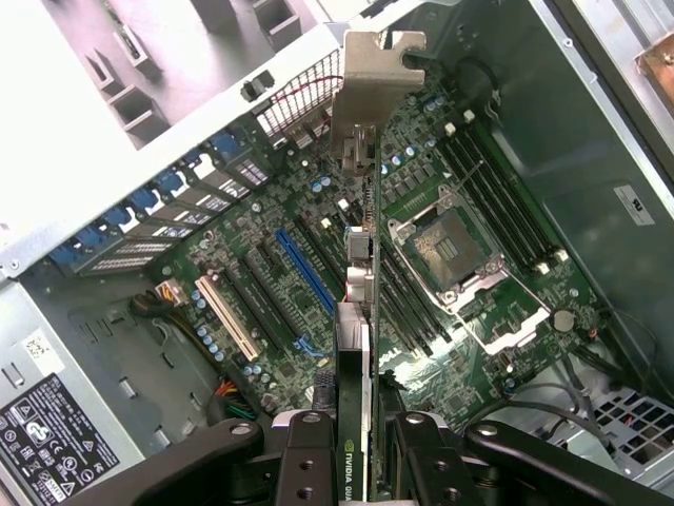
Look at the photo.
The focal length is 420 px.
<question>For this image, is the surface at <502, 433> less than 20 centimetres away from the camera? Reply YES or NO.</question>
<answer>YES.</answer>
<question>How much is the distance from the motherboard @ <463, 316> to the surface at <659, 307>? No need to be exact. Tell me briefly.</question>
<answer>I get 14 centimetres.</answer>
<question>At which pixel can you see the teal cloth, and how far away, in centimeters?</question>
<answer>I can't spot any teal cloth.</answer>
